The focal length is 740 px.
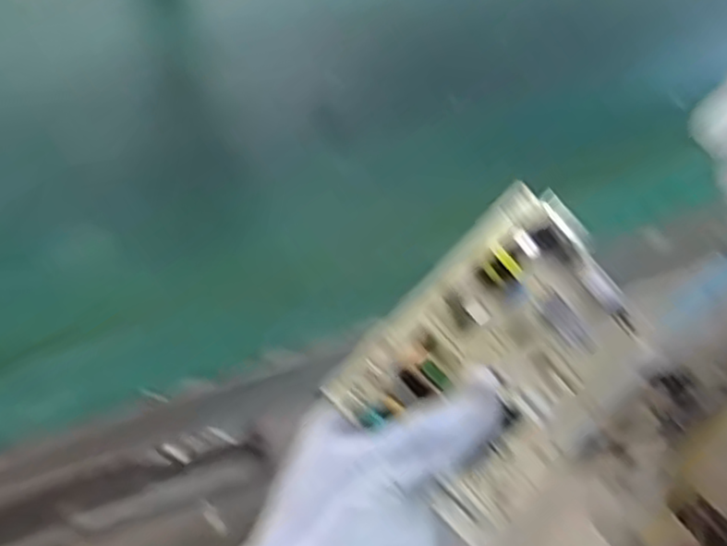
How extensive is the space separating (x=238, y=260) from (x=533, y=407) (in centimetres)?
39.0

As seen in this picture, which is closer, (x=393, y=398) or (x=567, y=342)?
(x=393, y=398)

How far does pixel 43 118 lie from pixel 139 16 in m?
0.12

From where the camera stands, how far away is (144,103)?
0.65 meters

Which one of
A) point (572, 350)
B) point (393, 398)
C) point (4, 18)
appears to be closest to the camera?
point (393, 398)

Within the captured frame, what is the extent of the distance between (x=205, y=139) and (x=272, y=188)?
0.07 meters

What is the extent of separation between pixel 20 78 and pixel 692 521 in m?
0.68

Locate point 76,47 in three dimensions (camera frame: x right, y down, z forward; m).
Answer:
(-0.244, -0.192, 0.632)

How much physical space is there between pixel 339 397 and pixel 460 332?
64mm

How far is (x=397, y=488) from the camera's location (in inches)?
11.23

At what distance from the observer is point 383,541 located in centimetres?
28.7

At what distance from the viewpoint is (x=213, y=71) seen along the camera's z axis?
65.7cm

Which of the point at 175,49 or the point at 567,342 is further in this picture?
the point at 175,49

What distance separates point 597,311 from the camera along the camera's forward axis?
14.10 inches

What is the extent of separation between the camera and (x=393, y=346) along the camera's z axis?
32.9cm

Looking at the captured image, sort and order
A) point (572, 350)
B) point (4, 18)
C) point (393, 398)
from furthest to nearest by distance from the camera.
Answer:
point (4, 18)
point (572, 350)
point (393, 398)

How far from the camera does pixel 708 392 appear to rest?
79.5cm

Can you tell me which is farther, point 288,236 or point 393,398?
point 288,236

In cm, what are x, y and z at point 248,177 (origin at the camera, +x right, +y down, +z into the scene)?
(-10.4, -8.7, 67.6)

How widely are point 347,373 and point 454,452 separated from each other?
58 millimetres

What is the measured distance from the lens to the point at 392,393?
312 mm

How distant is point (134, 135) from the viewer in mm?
649

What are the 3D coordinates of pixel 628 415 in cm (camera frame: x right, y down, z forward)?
(31.4, 16.9, 87.1)
